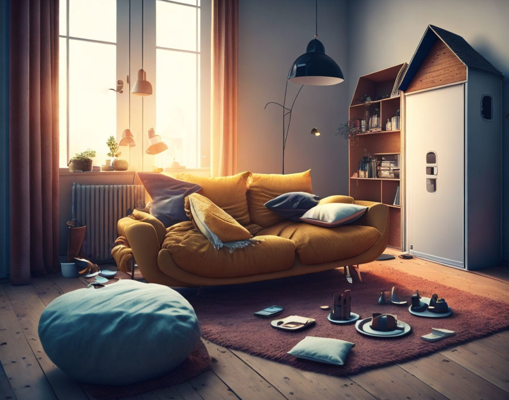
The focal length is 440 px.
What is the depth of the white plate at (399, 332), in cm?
225.0
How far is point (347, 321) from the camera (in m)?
2.422
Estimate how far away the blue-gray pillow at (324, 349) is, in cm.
197.7
